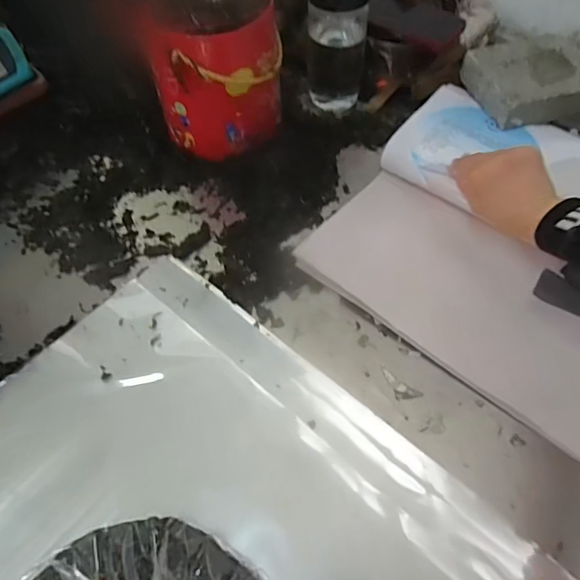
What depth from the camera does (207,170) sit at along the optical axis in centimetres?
64.6

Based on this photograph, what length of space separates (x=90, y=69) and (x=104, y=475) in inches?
20.40

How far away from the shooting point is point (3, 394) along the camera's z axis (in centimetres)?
47.9

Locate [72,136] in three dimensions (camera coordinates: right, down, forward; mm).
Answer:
(-290, -205, 661)

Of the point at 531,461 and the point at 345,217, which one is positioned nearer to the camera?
the point at 531,461

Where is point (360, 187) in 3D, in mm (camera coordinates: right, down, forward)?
(91, -133, 631)

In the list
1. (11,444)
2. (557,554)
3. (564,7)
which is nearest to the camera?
(557,554)

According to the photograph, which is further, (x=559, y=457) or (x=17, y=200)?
(x=17, y=200)

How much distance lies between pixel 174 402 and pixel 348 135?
42.4 cm

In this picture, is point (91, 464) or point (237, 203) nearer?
point (91, 464)

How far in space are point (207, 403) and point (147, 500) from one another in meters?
0.090

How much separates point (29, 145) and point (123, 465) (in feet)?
1.420

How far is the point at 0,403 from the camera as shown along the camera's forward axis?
1.561ft

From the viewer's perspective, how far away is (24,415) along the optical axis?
470 millimetres

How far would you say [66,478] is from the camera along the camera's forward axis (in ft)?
1.468

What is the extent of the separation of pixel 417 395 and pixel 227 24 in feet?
1.405

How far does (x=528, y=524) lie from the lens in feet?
1.411

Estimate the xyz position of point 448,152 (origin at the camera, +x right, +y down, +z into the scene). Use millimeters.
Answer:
(192, -168, 585)

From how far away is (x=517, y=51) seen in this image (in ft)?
2.002

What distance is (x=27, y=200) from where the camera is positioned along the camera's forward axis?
0.629 meters

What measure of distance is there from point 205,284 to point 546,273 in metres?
0.342

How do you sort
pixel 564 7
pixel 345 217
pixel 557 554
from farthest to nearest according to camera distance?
pixel 564 7 > pixel 345 217 > pixel 557 554

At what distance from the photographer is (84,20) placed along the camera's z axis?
652 mm
